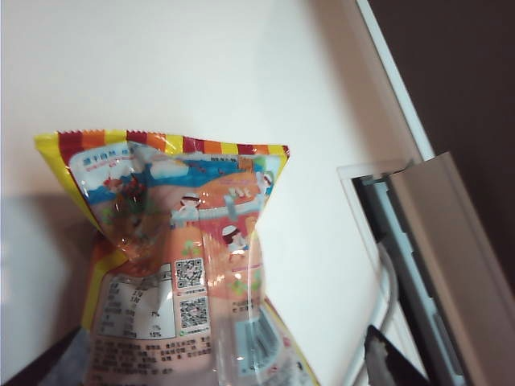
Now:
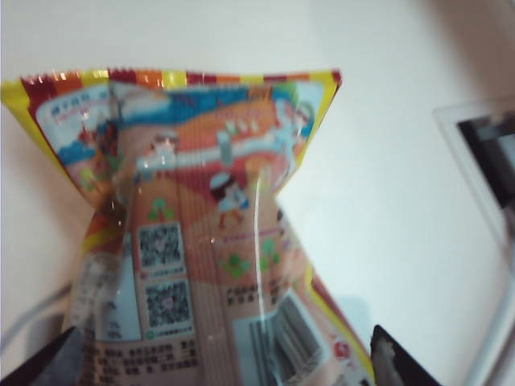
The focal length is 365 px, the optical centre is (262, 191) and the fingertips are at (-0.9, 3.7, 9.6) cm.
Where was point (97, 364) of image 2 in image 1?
[137, 356]
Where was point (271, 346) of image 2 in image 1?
[256, 339]
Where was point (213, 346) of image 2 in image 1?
[222, 340]
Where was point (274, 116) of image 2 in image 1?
[256, 184]
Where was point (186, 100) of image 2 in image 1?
[198, 167]
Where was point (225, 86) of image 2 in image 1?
[221, 157]
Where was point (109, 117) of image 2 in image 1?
[132, 170]
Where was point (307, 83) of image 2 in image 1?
[270, 156]
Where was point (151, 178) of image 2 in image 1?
[183, 226]
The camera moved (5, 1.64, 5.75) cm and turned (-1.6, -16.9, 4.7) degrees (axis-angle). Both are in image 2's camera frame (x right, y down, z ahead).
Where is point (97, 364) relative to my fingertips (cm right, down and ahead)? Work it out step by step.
Same point in image 1: (137, 356)
Lens distortion: small
With the camera's turn undone = (137, 356) rotated by (1.6, 16.9, -4.7) degrees = (262, 341)
Disparity in x = 262 - 97 = 165 px
Pixels from centre = 262 - 262 = 0 px
Depth = (focal length * move right - pixels from centre * move ahead) / disparity = (365 * 5 - 0 * 5.75) / 165 = (1825 - 0) / 165 = 1825 / 165 = 11.1 cm
Right of the camera = (x - centre x) * depth / focal length = (97 - 262) * 11.1 / 365 = -5.0 cm
Down from the camera = (y - centre y) * depth / focal length = (364 - 191) * 11.1 / 365 = 5.3 cm
Offset = (right, down, depth) - fingertips = (-5.0, 5.3, 11.1) - (-0.9, 3.7, 9.6) = (-4.1, 1.6, 1.5) cm
Would closing now pinch that exact spot? no
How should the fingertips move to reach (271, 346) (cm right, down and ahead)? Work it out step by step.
Same point in image 1: (256, 339)
Lens distortion: small
With the camera's turn undone = (256, 339) rotated by (1.6, 16.9, -4.7) degrees = (378, 329)
Disparity in x = 378 - 271 = 107 px
Pixels from centre = 378 - 262 = 116 px
Depth = (focal length * move right - pixels from centre * move ahead) / disparity = (365 * 5 - 116 * 5.75) / 107 = (1825 - 667) / 107 = 1158 / 107 = 10.8 cm
Right of the camera = (x - centre x) * depth / focal length = (271 - 262) * 10.8 / 365 = 0.3 cm
Down from the camera = (y - centre y) * depth / focal length = (346 - 191) * 10.8 / 365 = 4.6 cm
Offset = (right, down, depth) - fingertips = (0.3, 4.6, 10.8) - (-0.9, 3.7, 9.6) = (1.2, 0.9, 1.2) cm
Would closing now pinch that exact spot? maybe
